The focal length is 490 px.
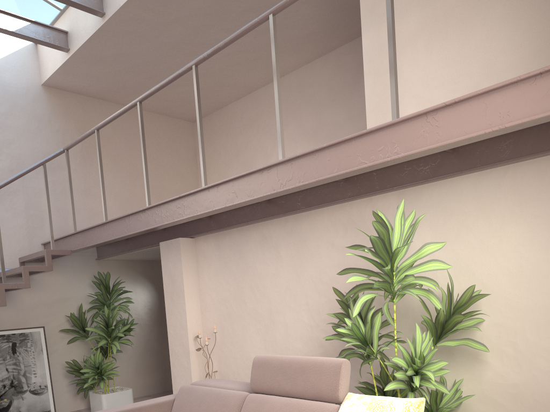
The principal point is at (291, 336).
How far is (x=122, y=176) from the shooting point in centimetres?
704

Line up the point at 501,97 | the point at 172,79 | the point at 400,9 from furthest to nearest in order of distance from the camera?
1. the point at 172,79
2. the point at 400,9
3. the point at 501,97

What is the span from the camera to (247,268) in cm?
465

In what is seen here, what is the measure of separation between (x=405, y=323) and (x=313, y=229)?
1141mm

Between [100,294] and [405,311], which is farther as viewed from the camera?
[100,294]

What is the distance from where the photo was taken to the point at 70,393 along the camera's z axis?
21.4 feet

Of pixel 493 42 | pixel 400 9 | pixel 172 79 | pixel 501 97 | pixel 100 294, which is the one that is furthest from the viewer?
pixel 100 294

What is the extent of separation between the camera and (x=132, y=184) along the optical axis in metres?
7.16

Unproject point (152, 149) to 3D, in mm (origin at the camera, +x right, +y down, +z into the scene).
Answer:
(-2105, -2827, 7391)

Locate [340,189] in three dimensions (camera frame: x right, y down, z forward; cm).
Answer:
(38, -114, 378)

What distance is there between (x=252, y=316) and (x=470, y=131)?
275 centimetres

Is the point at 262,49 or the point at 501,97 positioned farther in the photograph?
the point at 262,49

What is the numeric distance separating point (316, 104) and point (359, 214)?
318 cm

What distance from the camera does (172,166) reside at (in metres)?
7.63

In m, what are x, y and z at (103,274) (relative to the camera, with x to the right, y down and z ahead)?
(-2.53, -0.83, 6.56)

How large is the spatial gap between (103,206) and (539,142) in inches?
159

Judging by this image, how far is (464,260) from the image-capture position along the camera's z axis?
3.17m

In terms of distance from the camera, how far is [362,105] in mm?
5679

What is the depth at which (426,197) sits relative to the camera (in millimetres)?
3309

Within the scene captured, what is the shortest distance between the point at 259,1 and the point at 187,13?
0.74 metres

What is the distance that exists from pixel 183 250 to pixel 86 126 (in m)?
3.04

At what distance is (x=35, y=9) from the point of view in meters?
5.59

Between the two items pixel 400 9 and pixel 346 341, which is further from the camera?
pixel 400 9
